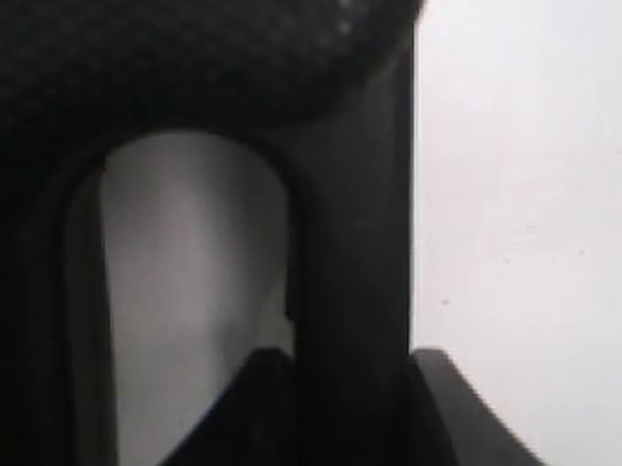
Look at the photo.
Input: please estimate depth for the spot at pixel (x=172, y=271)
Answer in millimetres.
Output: 146mm
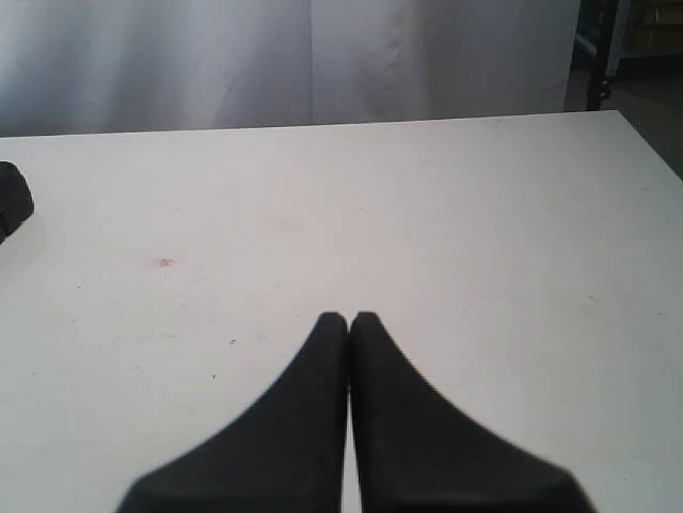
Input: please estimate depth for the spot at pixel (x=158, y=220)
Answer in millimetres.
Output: 518mm
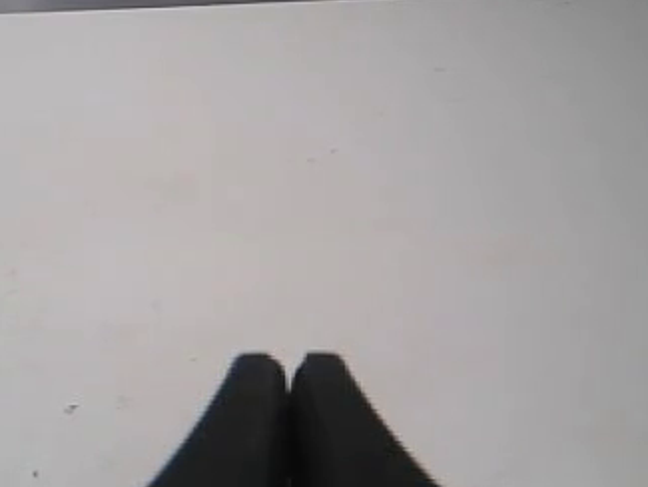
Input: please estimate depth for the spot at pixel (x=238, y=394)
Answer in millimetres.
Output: 106mm
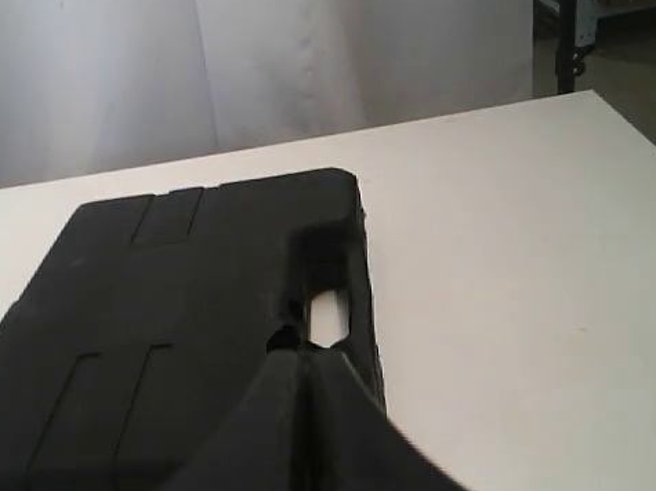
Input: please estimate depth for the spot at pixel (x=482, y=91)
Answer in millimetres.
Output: 884mm
